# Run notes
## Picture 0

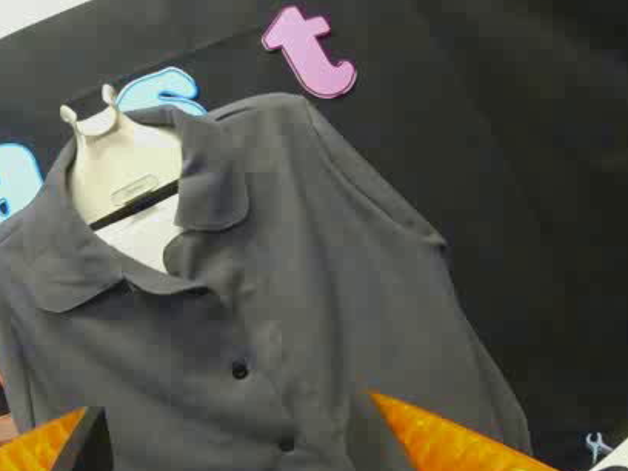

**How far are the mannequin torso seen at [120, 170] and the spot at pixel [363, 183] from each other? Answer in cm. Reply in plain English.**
Straight line: 24.0 cm.

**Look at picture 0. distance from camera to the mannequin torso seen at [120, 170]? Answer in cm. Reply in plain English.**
Estimated at 46.3 cm.

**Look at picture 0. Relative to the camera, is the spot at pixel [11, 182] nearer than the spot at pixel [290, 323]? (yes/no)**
No

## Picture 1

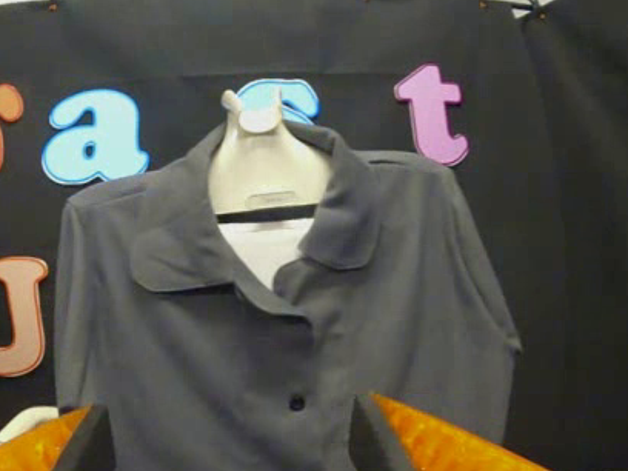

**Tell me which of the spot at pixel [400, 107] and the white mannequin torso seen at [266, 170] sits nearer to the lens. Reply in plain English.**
Closer: the white mannequin torso seen at [266, 170]

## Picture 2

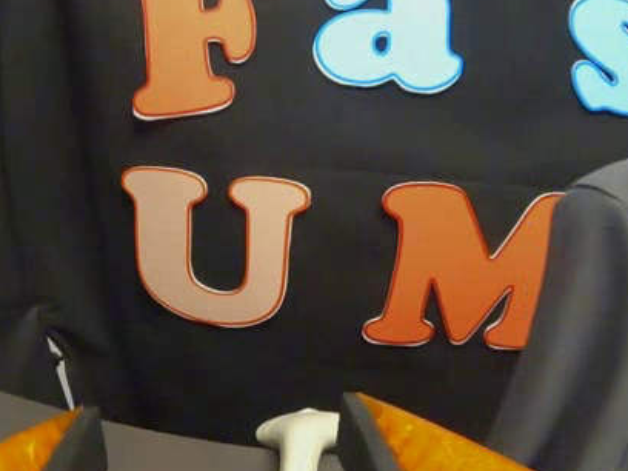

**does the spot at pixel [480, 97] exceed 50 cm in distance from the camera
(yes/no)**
Yes

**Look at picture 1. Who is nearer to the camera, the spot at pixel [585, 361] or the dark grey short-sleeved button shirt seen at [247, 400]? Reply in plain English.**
The dark grey short-sleeved button shirt seen at [247, 400] is closer.

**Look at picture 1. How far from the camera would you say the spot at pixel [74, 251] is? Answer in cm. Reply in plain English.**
42.0 cm.

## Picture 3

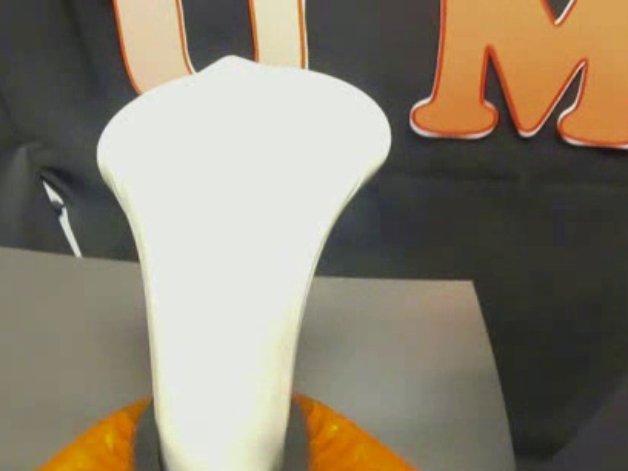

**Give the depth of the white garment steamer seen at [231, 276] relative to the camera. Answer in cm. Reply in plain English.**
The white garment steamer seen at [231, 276] sits about 12.4 cm away.

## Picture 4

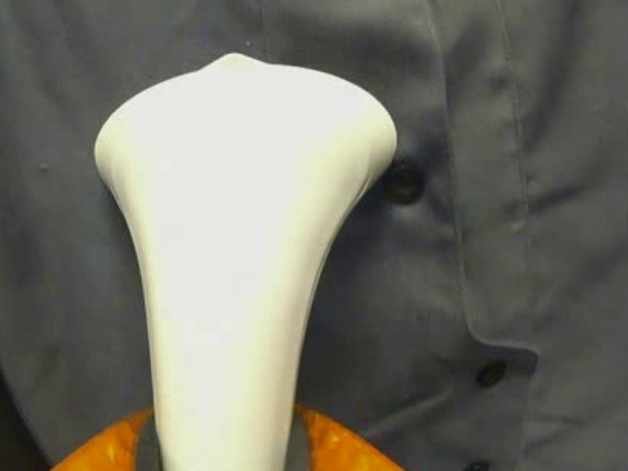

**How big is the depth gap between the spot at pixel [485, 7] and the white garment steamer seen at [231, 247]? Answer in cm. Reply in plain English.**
Around 5.3 cm deeper.

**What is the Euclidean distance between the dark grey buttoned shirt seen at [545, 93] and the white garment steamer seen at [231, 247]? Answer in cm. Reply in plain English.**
Approximately 15.3 cm.

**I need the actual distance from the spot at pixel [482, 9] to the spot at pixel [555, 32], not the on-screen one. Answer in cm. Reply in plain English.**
Around 3.6 cm.

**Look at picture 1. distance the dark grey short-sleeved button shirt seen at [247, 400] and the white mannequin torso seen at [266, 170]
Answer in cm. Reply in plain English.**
They're about 25.0 cm apart.

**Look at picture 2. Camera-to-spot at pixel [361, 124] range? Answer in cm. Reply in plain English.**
Depth: 80.4 cm.

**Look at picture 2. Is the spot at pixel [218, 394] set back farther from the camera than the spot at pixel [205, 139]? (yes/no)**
Yes

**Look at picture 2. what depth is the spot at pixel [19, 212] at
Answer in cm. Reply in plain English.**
Close to 91.0 cm.

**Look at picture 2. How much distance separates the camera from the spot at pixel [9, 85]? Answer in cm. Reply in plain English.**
That's 82.9 cm.

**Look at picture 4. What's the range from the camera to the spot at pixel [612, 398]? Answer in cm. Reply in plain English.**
Approximately 22.9 cm.

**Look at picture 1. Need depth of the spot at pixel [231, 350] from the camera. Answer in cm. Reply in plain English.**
The depth is 42.9 cm.

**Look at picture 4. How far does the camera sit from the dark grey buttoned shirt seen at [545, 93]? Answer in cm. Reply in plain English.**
Approximately 18.9 cm.

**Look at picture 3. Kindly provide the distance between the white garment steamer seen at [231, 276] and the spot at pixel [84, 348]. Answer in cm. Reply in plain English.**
I'd say 24.1 cm.

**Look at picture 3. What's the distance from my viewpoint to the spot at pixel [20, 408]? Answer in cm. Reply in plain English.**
The camera is 25.3 cm from the spot at pixel [20, 408].

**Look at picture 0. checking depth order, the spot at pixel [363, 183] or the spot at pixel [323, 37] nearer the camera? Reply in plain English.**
Should be the spot at pixel [363, 183].

